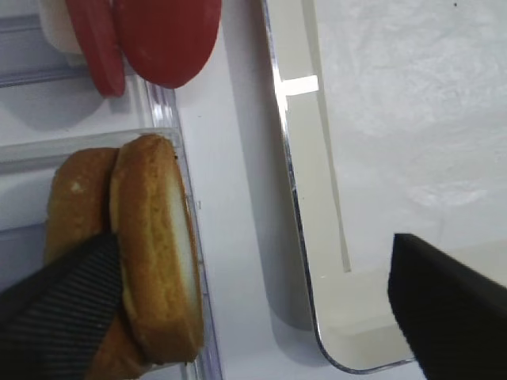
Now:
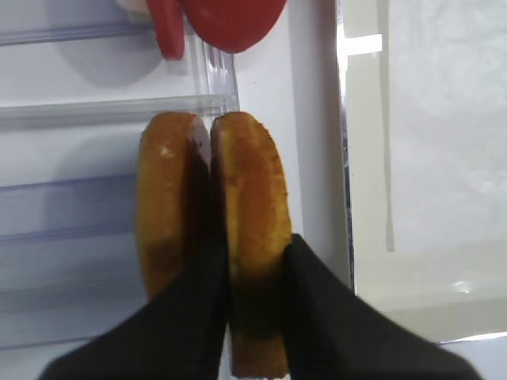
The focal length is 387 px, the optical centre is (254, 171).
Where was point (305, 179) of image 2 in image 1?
[257, 207]
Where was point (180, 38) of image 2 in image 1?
[119, 77]
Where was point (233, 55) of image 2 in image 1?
[174, 91]
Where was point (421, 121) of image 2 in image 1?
[361, 143]
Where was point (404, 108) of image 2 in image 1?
[343, 131]
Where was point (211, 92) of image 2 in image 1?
[155, 126]
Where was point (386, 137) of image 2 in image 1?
[330, 160]
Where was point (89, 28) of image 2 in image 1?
[28, 73]
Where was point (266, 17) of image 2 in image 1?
[199, 51]
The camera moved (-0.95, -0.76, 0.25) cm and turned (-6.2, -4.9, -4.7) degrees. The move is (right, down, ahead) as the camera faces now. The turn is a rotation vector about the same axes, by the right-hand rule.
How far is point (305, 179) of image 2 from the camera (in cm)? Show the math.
Same point in image 1: (257, 207)
Lens distortion: small
Corrected for the turn = (257, 207) rotated by (6.2, 4.9, 4.7) degrees = (289, 167)
Shift in x = 289 - 305 = -16 px
Pixels from centre = 289 - 254 = 35 px
Depth = (focal length * move right - pixels from centre * move ahead) / shift = (387 * (-0.95) - 35 * 0.25) / (-16) = (-367.65 - 8.75) / (-16) = -376.4 / (-16) = 23.5 cm
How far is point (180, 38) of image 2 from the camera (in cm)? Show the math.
Same point in image 1: (119, 77)
Lens distortion: small
Corrected for the turn = (119, 77) rotated by (6.2, 4.9, 4.7) degrees = (161, 25)
Shift in x = 161 - 180 = -19 px
Pixels from centre = 161 - 254 = -93 px
Depth = (focal length * move right - pixels from centre * move ahead) / shift = (387 * (-0.95) - (-93) * 0.25) / (-19) = (-367.65 - (-23.25)) / (-19) = -344.4 / (-19) = 18.1 cm
